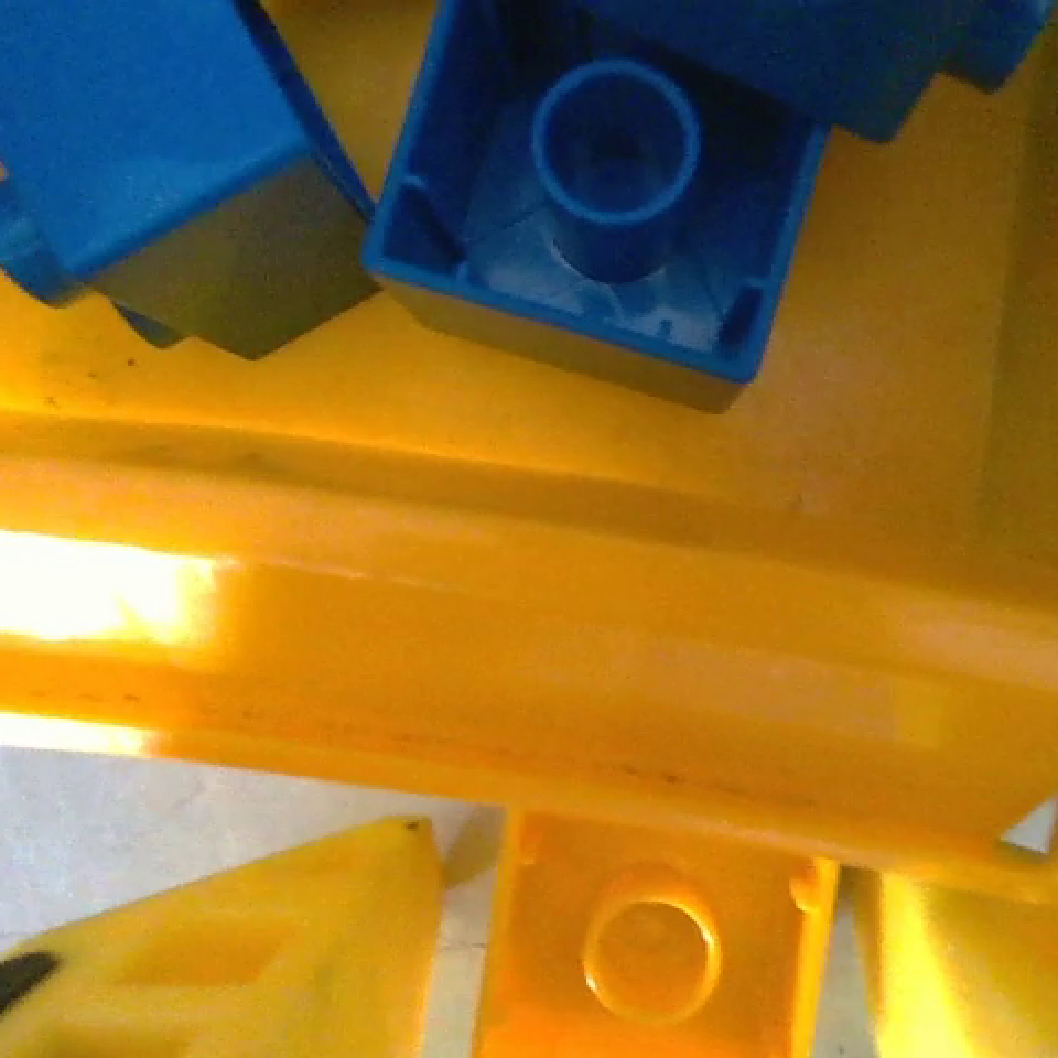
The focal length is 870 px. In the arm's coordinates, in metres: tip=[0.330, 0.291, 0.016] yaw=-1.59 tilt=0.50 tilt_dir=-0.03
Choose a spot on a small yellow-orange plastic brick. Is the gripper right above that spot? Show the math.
Small yellow-orange plastic brick: at (651, 953)
Where the gripper would land: (642, 858)
Error right in the picture: about 0.001 m
Error up in the picture: about -0.006 m
Picture right, in the arm's axes = (cos(yaw), sin(yaw)) = (cos(-1.59), sin(-1.59)) = (-0.019, -1.000)
Picture up, in the arm's axes = (-sin(yaw), cos(yaw)) = (1.000, -0.019)
Move = error right * picture right + error up * picture up = 0.001 * (-0.019, -1.000) + (-0.006) * (1.000, -0.019) = (-0.006, -0.001) m
New position = tip + move = (0.330, 0.291) + (-0.006, -0.001) = (0.324, 0.290) m
Length of the move = sqrt((-0.006)^2 + (-0.001)^2) = 0.006 m
Lined up (within 0.02 m)? 0.006 < 0.02, so yes
